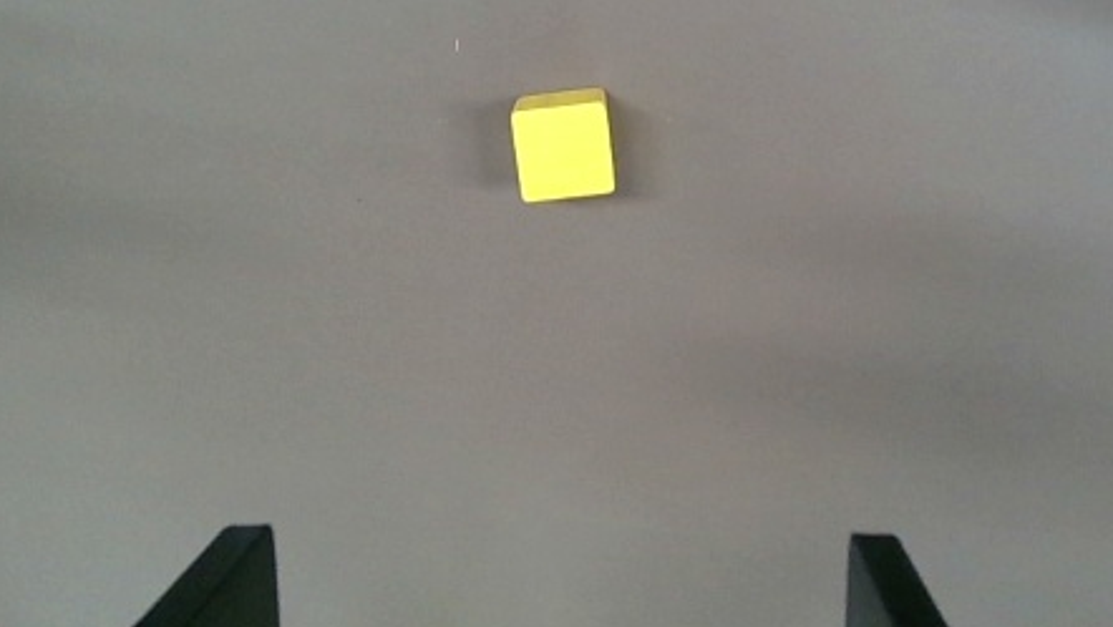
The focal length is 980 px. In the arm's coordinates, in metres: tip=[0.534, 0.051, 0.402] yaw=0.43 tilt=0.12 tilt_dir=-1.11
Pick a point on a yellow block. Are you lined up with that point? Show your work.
Yellow block: at (560, 129)
Spot straight below the gripper: (605, 157)
Gap right in the picture ≈ -0.023 m
Gap up in the picture ≈ 0.015 m
Picture right, in the arm's axes = (cos(yaw), sin(yaw)) = (cos(0.43), sin(0.43)) = (0.909, 0.417)
Picture up, in the arm's axes = (-sin(yaw), cos(yaw)) = (-0.417, 0.909)
Move = gap right · picture right + gap up · picture up = -0.023 · (0.909, 0.417) + 0.015 · (-0.417, 0.909) = (-0.027, 0.004) m
Goal = tip + move = (0.534, 0.051) + (-0.027, 0.004) = (0.507, 0.055) m
Distance to move = √((-0.027)² + 0.004²) = 0.027 m
Lined up (within 0.02 m)? 0.027 ≥ 0.02, so no
